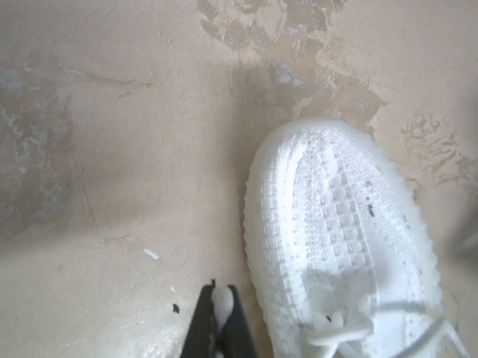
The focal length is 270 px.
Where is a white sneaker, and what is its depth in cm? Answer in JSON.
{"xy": [341, 259], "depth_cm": 14.9}
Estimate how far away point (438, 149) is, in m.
0.248
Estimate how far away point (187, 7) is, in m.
0.166
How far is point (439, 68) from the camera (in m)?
0.256
